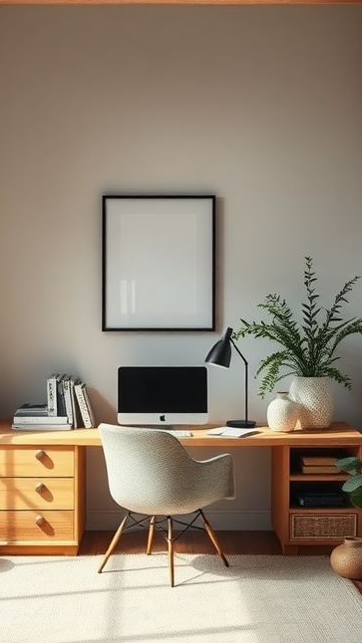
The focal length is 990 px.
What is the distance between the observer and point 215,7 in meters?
5.47

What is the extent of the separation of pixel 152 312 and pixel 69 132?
3.55 feet

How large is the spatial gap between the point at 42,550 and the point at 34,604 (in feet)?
2.65

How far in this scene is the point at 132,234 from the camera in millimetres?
5446

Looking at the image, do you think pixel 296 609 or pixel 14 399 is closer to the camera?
pixel 296 609

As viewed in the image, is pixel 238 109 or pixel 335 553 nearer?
pixel 335 553

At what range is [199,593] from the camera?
429 centimetres

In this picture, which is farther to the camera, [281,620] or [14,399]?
[14,399]

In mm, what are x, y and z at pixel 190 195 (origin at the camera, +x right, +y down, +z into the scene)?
(54, -690, 5452)

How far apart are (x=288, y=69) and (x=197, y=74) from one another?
50cm

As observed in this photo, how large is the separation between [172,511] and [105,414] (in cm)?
121

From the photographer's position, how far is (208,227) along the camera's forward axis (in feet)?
17.9

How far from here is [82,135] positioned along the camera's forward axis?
545 centimetres

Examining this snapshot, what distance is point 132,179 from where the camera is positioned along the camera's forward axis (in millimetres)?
5461

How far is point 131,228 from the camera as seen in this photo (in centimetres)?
545

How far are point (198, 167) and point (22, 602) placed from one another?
8.34 ft

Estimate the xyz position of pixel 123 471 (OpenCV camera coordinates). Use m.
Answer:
(-0.26, 0.67, 4.39)

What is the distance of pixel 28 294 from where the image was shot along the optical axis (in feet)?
17.9

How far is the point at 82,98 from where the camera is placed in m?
5.45

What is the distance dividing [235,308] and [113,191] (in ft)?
3.06

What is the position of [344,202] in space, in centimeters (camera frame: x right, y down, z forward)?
(90, -65, 549)
